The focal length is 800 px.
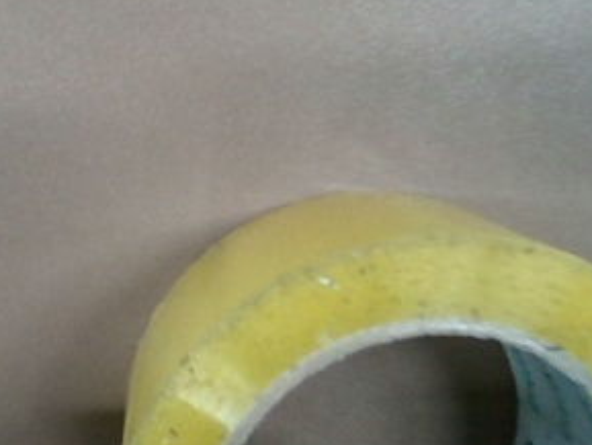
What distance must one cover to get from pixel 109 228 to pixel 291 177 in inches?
1.55

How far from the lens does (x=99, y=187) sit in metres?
0.160

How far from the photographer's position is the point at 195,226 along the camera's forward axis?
165mm

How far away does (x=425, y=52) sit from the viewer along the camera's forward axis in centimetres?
16.8

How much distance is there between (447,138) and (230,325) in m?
0.073

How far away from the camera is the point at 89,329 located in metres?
0.165

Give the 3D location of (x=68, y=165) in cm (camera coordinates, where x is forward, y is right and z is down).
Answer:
(15.8, -4.6, -1.2)

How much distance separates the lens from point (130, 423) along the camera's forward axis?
14.3cm

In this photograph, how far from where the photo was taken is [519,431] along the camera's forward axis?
19.0cm

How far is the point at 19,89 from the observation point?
6.05 inches

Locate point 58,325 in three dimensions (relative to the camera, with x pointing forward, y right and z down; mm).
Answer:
(164, -51, 22)

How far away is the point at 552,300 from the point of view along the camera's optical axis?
0.128 m

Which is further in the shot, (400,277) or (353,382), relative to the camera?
(353,382)

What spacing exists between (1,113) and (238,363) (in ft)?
0.243

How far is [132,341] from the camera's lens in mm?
167

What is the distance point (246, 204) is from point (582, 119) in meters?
0.072

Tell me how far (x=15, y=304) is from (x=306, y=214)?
0.210 feet

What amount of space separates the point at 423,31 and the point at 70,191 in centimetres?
7.8

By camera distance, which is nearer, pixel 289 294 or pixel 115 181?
pixel 289 294

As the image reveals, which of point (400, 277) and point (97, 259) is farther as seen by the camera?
point (97, 259)

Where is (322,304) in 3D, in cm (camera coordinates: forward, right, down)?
(12.2, 0.4, 1.2)
